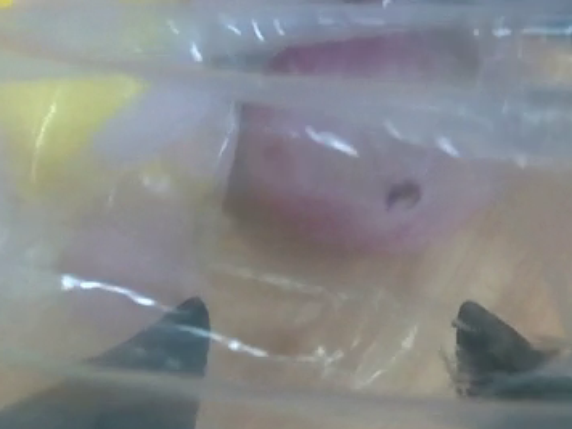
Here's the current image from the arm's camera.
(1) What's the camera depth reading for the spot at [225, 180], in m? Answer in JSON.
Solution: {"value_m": 0.201}
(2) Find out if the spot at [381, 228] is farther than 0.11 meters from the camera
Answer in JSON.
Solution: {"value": true}
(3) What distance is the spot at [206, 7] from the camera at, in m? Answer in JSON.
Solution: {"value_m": 0.204}
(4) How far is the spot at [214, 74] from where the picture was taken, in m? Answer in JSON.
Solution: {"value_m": 0.203}
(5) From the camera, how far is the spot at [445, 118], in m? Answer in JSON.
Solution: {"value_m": 0.208}
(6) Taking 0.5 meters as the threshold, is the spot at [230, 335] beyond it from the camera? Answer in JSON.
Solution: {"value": false}
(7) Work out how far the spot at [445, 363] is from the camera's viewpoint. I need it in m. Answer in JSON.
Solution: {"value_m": 0.212}
